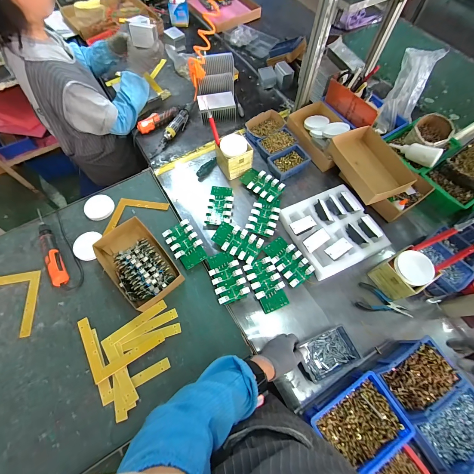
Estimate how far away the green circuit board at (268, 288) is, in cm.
71.7
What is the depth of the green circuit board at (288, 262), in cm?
74.9
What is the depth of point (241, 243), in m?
0.769
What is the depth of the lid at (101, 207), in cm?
85.0
